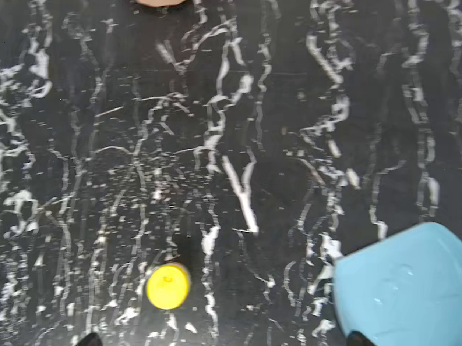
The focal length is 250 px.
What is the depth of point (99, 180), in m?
0.251
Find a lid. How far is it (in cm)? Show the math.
Pixel: (169, 285)
Opposite edges: (151, 274), (186, 297)
Size in pixels = √((186 - 151)² + (297 - 274)²) = 42 px
True size ≈ 3.4 cm
Depth = focal length · true size / size in pixels = 250 · 3.4 / 42 = 20.2 cm
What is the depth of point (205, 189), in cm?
25.5
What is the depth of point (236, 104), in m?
0.267
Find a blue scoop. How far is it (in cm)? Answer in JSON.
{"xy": [418, 293], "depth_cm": 23.9}
